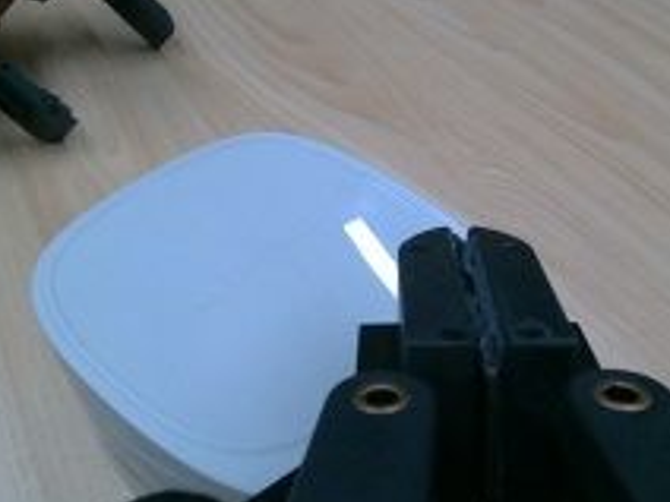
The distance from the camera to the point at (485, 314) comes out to 8.7 centimeters.
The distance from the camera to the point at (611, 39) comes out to 42.0 centimeters.
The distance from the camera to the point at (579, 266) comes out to 28.9 centimeters.
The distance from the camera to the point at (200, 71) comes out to 39.8 centimeters.
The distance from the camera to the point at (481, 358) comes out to 8.0 centimeters.
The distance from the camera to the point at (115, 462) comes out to 23.6 centimeters.
